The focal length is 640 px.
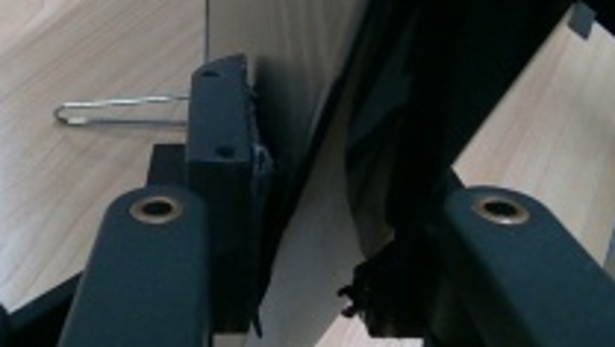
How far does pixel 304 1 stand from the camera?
77 millimetres

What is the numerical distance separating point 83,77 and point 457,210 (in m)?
0.266

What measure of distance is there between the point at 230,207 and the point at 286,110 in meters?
0.015

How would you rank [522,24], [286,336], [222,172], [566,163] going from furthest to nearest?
1. [566,163]
2. [286,336]
3. [222,172]
4. [522,24]

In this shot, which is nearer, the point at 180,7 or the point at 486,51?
the point at 486,51

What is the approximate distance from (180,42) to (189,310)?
12.00 inches

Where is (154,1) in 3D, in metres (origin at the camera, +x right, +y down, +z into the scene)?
(-0.088, -0.099, 0.352)

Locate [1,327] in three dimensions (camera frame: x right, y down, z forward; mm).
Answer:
(-30, 15, 60)

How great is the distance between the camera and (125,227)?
0.073 metres

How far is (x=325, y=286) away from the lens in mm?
90

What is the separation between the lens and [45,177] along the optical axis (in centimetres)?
27.5

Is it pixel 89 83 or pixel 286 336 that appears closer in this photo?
pixel 286 336

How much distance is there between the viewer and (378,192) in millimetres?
74

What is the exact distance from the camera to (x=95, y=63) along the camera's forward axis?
314 millimetres

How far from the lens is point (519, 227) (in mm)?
78

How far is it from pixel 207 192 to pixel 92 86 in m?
0.246

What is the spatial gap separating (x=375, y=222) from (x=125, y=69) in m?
0.272

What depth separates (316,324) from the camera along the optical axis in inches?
3.89

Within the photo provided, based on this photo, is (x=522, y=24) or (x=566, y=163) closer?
(x=522, y=24)

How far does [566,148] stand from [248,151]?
428 millimetres

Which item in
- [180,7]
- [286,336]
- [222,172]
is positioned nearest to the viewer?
[222,172]

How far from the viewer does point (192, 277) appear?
2.61 inches

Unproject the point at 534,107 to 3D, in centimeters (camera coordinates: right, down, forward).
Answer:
(16.0, -4.9, 47.8)
